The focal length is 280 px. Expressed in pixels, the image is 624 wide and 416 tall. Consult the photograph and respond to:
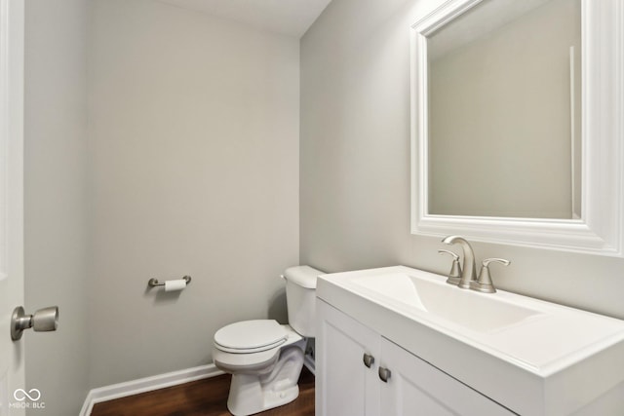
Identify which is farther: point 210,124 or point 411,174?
point 210,124

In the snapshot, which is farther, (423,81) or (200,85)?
(200,85)

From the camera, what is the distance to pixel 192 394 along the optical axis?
176 centimetres

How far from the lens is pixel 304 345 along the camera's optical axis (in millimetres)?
1826

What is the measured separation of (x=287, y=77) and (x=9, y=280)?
6.79 ft

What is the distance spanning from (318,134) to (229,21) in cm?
104

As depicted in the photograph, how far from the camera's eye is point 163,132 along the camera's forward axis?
183 centimetres

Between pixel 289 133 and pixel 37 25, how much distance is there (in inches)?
57.7

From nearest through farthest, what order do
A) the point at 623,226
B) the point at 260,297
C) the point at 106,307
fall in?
the point at 623,226, the point at 106,307, the point at 260,297

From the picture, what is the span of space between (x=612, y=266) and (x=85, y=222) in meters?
2.21

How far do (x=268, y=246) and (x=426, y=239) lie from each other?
4.26ft

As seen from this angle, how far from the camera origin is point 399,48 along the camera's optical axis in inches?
50.3

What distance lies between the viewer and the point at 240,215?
2.05 meters

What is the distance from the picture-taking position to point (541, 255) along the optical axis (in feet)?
2.60

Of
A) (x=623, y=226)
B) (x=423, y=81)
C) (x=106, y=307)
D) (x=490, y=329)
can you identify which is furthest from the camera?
(x=106, y=307)

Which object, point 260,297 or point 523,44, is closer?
point 523,44

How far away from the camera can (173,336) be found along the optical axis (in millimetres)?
1864

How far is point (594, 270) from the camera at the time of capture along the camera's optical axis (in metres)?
0.69

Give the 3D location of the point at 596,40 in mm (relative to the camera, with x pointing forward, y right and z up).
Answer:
(688, 701, 414)

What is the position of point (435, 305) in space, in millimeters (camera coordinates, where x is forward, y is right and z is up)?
(978, 432, -342)

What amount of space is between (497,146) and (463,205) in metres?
0.23

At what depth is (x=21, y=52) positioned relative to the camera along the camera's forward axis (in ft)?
2.03

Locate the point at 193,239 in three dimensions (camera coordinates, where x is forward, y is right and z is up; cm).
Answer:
(192, -81, -21)
